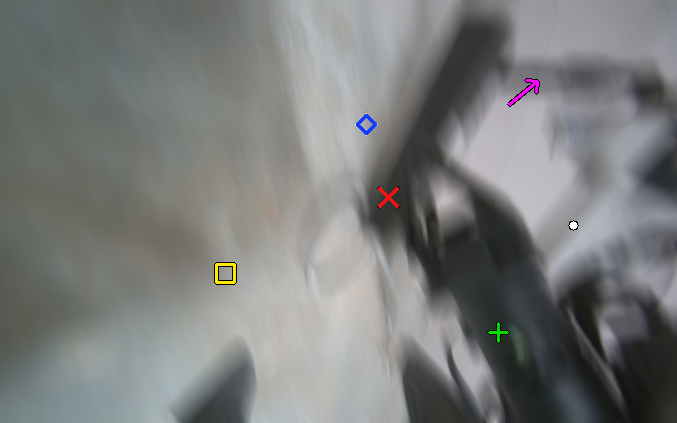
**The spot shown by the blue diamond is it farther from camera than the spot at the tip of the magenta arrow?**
Nope.

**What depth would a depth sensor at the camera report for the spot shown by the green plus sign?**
Approx. 14 cm.

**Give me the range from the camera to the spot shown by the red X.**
Approx. 18 cm.

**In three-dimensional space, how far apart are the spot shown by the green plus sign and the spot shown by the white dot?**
Approx. 7 cm.

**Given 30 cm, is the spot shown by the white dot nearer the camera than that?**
Yep.

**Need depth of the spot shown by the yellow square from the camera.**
Approx. 12 cm.

